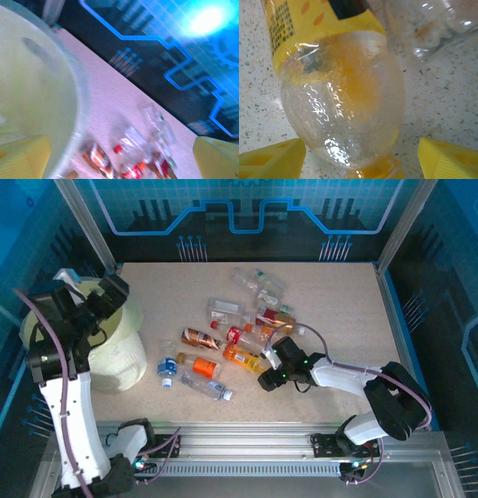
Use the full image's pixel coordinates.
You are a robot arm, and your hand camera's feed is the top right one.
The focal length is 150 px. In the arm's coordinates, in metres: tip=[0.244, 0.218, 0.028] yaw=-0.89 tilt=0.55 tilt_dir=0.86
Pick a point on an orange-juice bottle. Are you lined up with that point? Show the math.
Orange-juice bottle: pixel (343, 112)
Going straight down, the gripper lands at: (361, 145)
Error right in the picture ≈ -0.003 m
Error up in the picture ≈ 0.024 m
Picture right, in the arm's axes = (cos(yaw), sin(yaw)) = (cos(-0.89), sin(-0.89)) = (0.629, -0.777)
Picture up, in the arm's axes = (-sin(yaw), cos(yaw)) = (0.777, 0.629)
Move = error right × picture right + error up × picture up = -0.003 × (0.629, -0.777) + 0.024 × (0.777, 0.629) = (0.017, 0.017) m
Goal = tip + move = (0.244, 0.218) + (0.017, 0.017) = (0.261, 0.235) m
Distance to move = √(0.017² + 0.017²) = 0.024 m
Lined up (within 0.02 m)? 0.024 ≥ 0.02, so no
